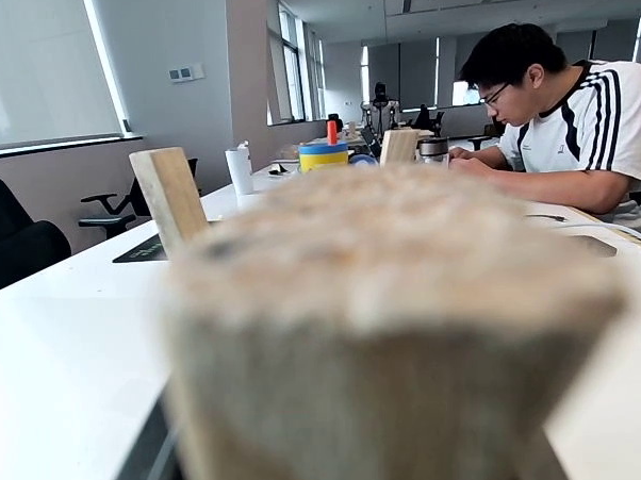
Input: Which object has the greater depth, pixel column 201, row 352 or pixel column 628, row 258?
a) pixel column 201, row 352
b) pixel column 628, row 258
Output: b) pixel column 628, row 258
Input: Does pixel column 401, row 238 sit beyond the 1 inch mark from the camera?
a) No
b) Yes
Output: b) Yes
Input: In this picture, how far from the camera is pixel column 398, row 316?
a) 1.8 inches
b) 1.1 inches
Output: a) 1.8 inches
Input: In this image, is pixel column 150, row 251 over 40 inches away from the camera?
a) Yes
b) No
Output: b) No
Input: Work out how far pixel column 398, row 316 is from pixel column 389, row 390. Report lengths in inches.
Output: 0.4 inches
Input: Checking: how far is pixel column 497, row 407 from pixel column 150, row 251?
a) 63.6 inches
b) 30.8 inches
Output: b) 30.8 inches
Input: How far from the camera would you say pixel column 497, row 407 is?
a) 3.7 inches
b) 1.8 inches
Output: b) 1.8 inches
